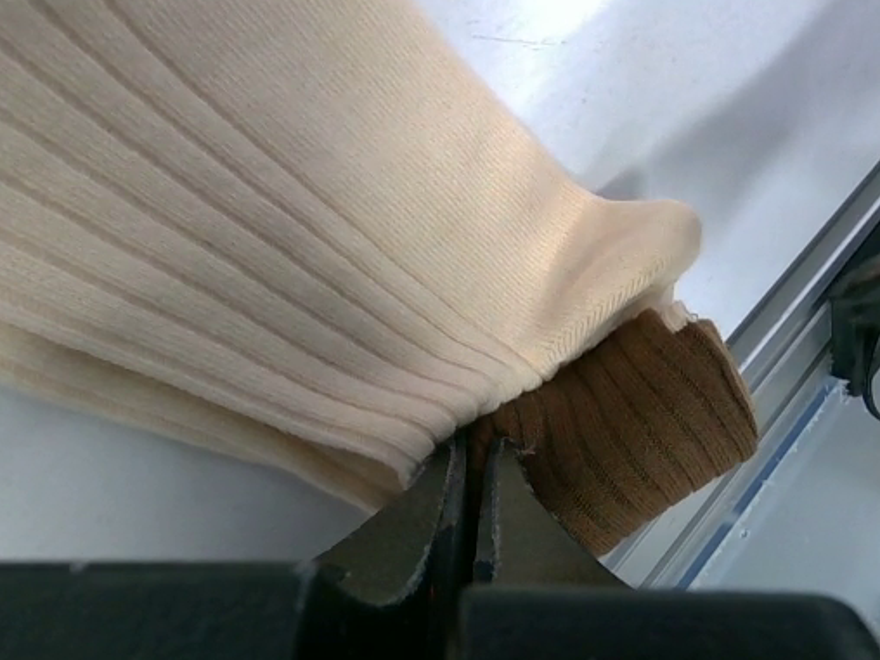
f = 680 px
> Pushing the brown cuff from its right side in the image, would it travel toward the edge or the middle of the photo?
the middle
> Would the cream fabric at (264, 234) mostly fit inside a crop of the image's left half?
yes
